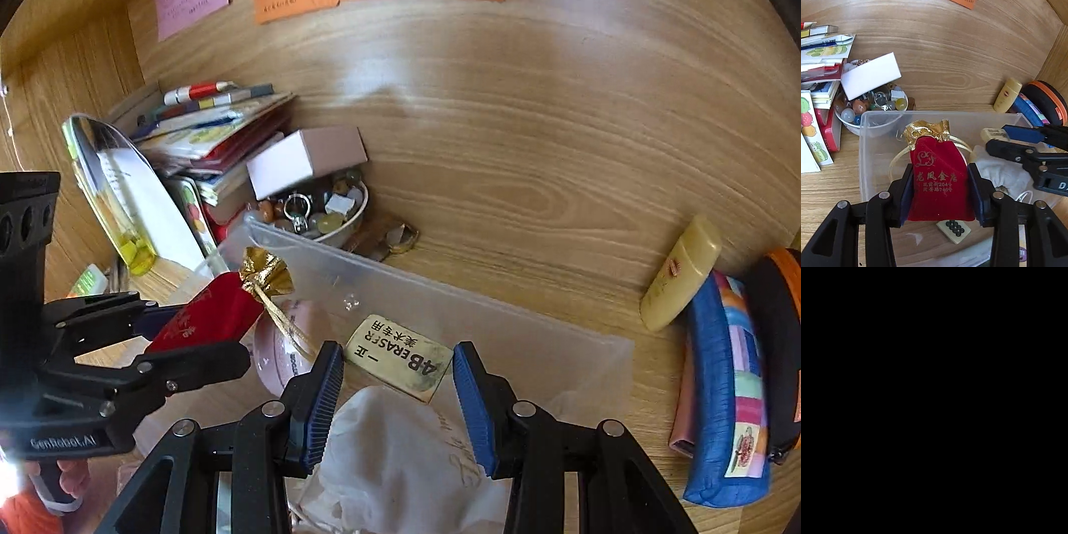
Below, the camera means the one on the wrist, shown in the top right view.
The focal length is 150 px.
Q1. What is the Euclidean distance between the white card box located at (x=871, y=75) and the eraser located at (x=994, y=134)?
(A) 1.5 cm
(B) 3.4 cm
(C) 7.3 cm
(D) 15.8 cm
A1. D

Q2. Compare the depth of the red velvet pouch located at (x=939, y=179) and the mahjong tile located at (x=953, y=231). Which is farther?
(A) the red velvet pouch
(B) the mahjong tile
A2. B

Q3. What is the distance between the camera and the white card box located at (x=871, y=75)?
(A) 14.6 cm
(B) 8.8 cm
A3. A

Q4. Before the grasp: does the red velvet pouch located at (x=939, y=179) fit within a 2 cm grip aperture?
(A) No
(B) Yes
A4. A

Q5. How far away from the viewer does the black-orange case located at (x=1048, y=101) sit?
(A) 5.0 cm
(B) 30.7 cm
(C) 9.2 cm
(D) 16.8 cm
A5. B

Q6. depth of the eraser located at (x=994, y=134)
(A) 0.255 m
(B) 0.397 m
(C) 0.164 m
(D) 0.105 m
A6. C

